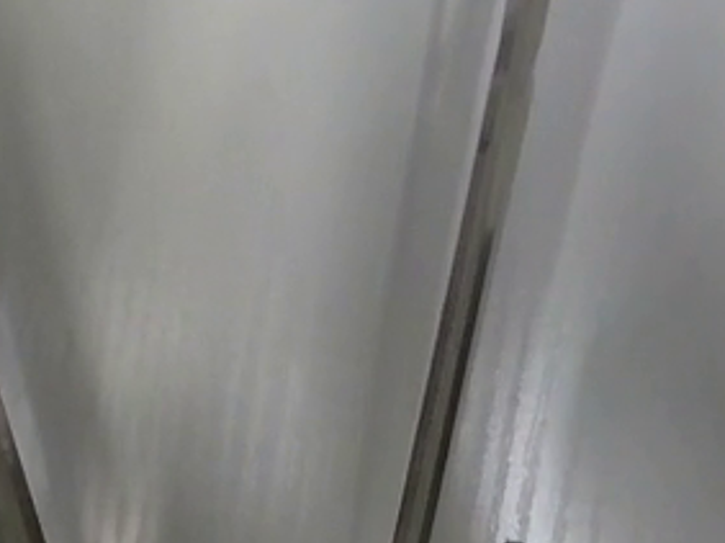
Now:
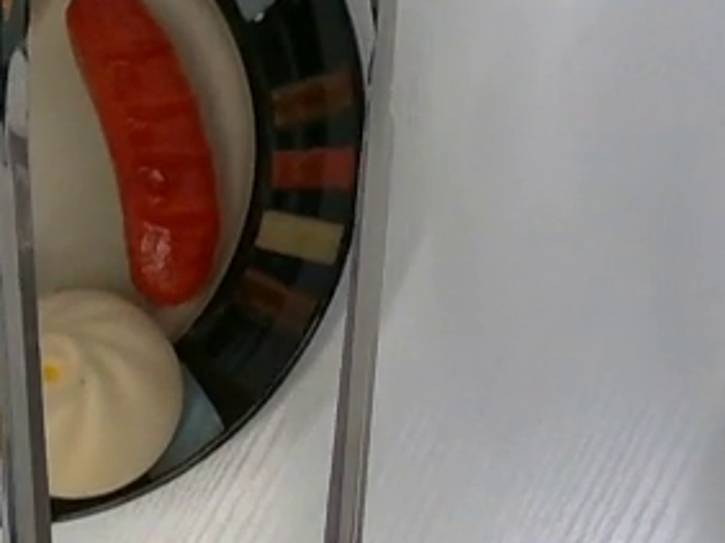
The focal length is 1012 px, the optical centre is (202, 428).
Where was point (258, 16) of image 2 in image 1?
out of view
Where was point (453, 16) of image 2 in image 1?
out of view
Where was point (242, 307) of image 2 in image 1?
out of view
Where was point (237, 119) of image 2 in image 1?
out of view
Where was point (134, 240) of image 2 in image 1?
out of view
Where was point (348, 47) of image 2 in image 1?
out of view
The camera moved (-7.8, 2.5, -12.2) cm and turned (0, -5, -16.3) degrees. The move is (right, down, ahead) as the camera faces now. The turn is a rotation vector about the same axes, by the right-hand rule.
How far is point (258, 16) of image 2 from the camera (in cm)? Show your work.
Match in image 1: out of view, so can't triangulate
Depth ≈ 28.7 cm
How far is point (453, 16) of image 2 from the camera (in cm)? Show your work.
Match in image 1: out of view, so can't triangulate
Depth ≈ 29.4 cm
